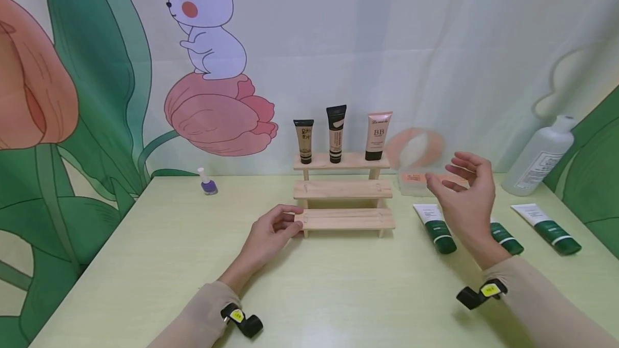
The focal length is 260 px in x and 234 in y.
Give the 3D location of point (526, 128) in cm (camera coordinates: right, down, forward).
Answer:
(47.7, -11.2, 58.0)

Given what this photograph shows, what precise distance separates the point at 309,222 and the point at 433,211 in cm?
26.8

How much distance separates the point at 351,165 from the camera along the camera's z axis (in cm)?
55.8

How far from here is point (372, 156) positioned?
55.8 centimetres

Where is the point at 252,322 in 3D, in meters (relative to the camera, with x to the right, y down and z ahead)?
(-0.085, 0.250, 0.402)

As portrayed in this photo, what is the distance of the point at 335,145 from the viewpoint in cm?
51.8

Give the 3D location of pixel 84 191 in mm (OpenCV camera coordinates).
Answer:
(-442, 38, 524)

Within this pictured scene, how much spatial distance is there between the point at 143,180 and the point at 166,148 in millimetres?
130

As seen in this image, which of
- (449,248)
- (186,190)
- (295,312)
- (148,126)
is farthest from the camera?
(186,190)

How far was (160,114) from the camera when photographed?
22.35 inches

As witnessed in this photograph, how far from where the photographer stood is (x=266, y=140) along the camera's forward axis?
24.47 inches

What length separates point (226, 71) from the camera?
49.9 centimetres

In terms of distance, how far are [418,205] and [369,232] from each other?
0.15 metres

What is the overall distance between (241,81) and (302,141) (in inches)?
6.93

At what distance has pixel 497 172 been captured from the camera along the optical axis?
2.156 feet

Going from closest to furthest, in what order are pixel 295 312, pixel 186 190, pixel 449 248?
pixel 295 312, pixel 449 248, pixel 186 190

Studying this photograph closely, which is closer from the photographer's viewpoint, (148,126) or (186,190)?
(148,126)

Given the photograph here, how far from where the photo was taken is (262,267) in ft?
1.61

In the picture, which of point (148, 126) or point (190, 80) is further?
point (148, 126)

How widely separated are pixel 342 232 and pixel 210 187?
0.35m

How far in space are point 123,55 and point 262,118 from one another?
0.27 meters

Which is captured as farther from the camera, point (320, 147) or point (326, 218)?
point (320, 147)

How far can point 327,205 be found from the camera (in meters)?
0.66
